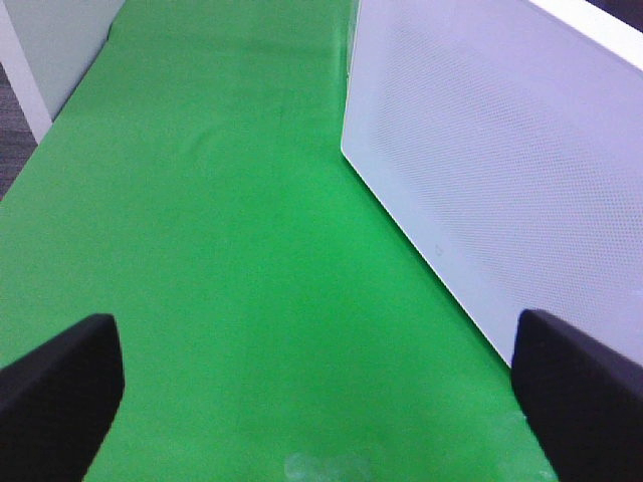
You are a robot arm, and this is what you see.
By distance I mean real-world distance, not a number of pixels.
[INFO] line length the spot at pixel (600, 115) to the spot at pixel (220, 113): 41.0 cm
[INFO] line length the spot at pixel (83, 81) to the spot at pixel (259, 329): 40.4 cm
[INFO] line length the spot at pixel (243, 145) to the spot at pixel (537, 213): 32.1 cm
